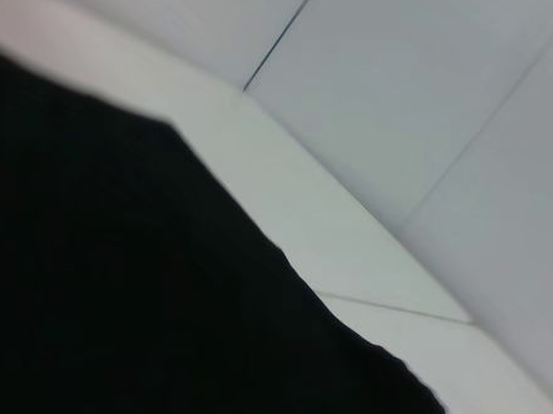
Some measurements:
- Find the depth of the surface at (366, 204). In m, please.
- 1.083 meters
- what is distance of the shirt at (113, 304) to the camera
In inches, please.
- 16.8 inches
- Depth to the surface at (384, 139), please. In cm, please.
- 108.6 centimeters
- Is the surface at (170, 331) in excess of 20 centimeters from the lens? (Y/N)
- Y
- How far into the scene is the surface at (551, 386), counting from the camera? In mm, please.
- 902 millimeters
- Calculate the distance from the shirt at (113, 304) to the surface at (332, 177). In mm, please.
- 711 millimeters
